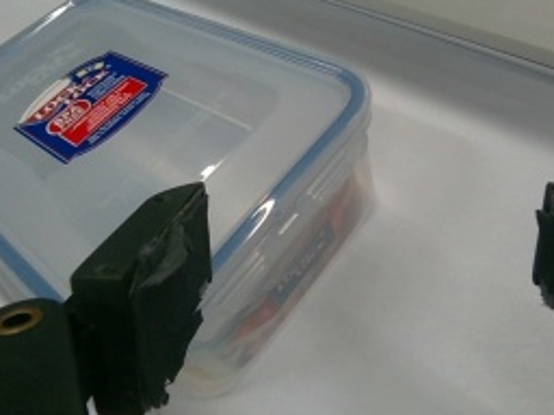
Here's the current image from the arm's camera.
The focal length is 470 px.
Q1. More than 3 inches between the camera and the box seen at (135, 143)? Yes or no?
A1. Yes

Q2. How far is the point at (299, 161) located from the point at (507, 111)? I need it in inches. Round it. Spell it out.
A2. Five inches

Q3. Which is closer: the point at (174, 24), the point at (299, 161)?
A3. The point at (299, 161)

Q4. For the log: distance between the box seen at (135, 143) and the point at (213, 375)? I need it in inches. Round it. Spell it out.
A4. Four inches

